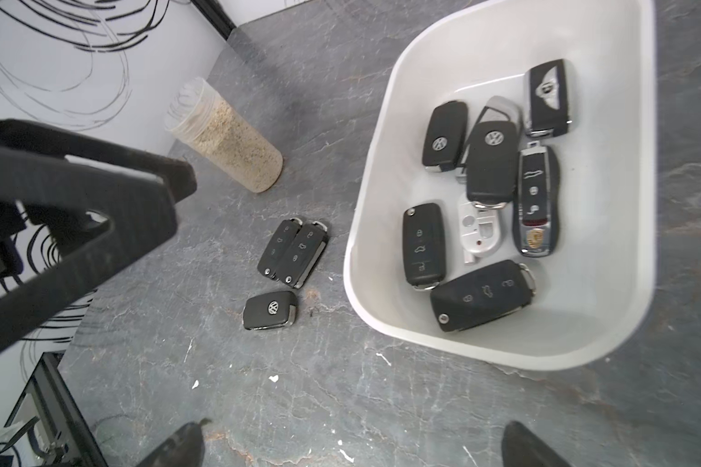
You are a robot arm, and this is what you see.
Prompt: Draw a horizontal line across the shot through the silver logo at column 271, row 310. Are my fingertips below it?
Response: Yes

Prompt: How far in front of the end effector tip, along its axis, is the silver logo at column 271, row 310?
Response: 7.3 in

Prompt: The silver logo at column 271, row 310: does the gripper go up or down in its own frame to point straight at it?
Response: Down

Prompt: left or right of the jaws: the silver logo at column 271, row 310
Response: Left

